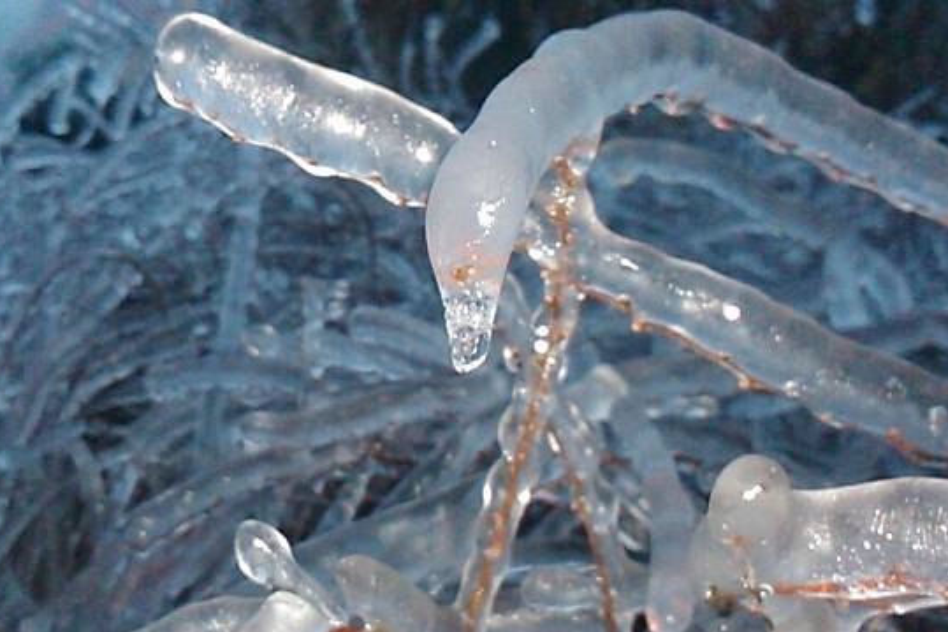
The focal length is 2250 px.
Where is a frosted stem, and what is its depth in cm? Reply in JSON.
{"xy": [514, 463], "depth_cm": 36.9}
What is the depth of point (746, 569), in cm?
34.1
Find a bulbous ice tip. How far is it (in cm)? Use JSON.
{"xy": [751, 504], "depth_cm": 33.6}
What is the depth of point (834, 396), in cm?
37.5
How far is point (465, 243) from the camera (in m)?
0.295
